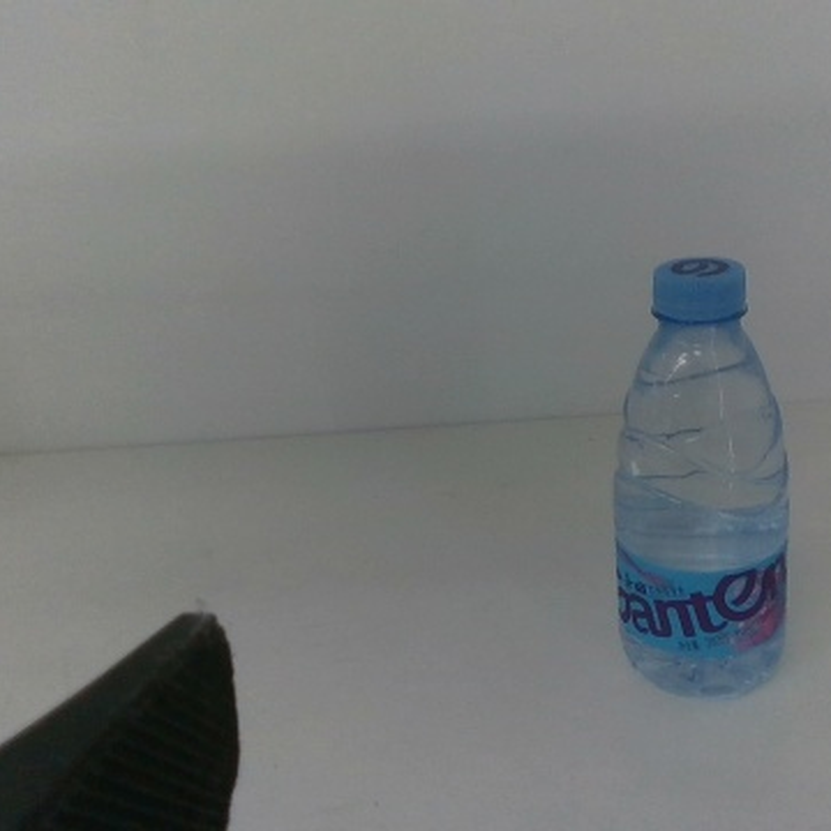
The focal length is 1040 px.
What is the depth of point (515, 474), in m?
0.598
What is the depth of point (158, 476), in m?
0.626
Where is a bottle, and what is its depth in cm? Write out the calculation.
Pixel: (705, 462)
Opposite edges: (615, 477), (785, 477)
Apparent size = 785 - 615 = 170 px
Real size ≈ 6.2 cm
Depth = focal length * real size / apparent size = 1040 * 6.2 / 170 = 37.9 cm
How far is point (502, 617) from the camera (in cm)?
47.0
